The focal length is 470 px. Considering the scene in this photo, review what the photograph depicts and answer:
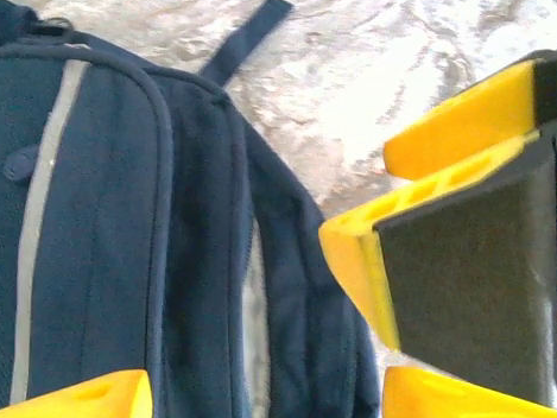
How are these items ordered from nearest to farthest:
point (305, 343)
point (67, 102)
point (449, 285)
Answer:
point (449, 285) < point (67, 102) < point (305, 343)

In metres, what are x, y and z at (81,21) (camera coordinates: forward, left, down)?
(0.369, 0.159, -0.150)

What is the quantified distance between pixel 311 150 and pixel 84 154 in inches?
8.35

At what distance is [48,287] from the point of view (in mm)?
177

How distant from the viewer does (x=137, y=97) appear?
0.202 metres

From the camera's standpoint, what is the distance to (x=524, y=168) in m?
0.092

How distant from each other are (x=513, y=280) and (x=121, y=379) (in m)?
0.079

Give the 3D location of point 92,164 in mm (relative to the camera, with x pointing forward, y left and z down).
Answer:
(194, 79, -19)

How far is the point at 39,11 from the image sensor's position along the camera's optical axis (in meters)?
0.365

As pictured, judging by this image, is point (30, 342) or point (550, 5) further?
point (550, 5)

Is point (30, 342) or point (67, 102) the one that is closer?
point (30, 342)

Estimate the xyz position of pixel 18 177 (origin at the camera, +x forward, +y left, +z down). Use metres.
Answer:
(0.193, 0.111, -0.013)

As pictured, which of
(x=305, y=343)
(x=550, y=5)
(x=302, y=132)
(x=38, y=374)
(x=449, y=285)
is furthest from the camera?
(x=550, y=5)

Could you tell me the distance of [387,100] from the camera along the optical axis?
0.403 m

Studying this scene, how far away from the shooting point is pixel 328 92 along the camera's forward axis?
1.292 ft

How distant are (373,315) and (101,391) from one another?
0.222ft

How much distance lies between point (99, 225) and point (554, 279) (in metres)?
0.157

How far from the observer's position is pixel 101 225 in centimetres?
18.6

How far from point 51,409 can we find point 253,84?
1.112 feet

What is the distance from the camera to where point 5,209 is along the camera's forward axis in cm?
19.0

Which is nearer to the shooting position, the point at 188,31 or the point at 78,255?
the point at 78,255

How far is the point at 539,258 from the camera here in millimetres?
93

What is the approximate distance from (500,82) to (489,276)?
0.103 m
